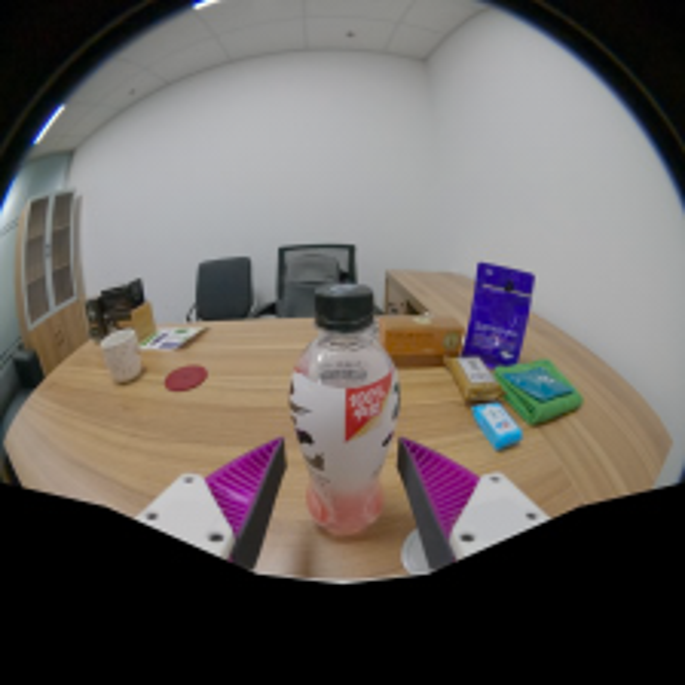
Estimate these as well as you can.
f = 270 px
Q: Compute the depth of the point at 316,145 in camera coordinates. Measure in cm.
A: 140.0 cm
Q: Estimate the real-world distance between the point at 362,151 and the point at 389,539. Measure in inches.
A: 74.8 in
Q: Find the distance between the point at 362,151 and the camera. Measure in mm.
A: 1434 mm
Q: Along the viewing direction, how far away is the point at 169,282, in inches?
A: 66.2 in
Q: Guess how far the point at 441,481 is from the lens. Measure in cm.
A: 10.2 cm
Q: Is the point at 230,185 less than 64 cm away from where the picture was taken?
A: no
